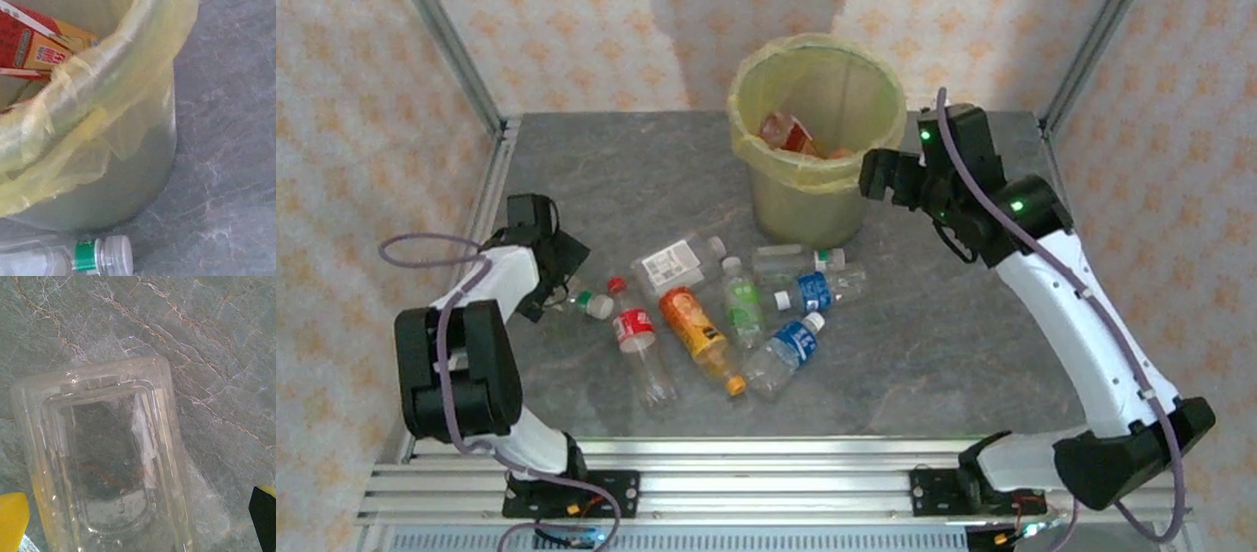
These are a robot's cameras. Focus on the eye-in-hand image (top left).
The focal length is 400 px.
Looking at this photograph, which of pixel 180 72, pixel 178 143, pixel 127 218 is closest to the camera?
pixel 127 218

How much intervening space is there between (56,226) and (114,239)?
0.06m

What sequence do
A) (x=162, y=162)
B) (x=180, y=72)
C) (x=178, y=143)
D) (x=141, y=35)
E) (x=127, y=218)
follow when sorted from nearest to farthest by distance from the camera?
(x=141, y=35) → (x=162, y=162) → (x=127, y=218) → (x=178, y=143) → (x=180, y=72)

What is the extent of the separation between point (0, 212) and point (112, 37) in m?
0.10

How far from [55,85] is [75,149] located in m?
0.03

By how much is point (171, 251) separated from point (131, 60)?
0.904 feet

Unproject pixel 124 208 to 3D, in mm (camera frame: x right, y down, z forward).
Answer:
(-12, 63, 362)

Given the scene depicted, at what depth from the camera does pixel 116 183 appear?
287 mm

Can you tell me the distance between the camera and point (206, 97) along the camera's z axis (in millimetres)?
464

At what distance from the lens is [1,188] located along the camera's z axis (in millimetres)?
178

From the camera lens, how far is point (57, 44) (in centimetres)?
38.3

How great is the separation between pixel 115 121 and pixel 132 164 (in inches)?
4.01

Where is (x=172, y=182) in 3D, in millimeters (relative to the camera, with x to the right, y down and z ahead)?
(36, 48, 432)

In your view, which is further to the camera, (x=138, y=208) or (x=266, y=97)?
(x=266, y=97)

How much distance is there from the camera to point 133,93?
186 millimetres

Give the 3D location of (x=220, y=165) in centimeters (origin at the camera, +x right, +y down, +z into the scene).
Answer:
(8.8, 2.9, 43.1)

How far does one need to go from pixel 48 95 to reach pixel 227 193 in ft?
0.98

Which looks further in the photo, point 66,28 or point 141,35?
point 66,28

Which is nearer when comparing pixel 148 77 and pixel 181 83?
pixel 148 77

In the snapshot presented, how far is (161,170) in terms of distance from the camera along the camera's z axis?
0.39m

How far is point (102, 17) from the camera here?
1.370 feet

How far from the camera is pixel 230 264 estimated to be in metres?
0.39

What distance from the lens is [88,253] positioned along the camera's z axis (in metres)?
0.37
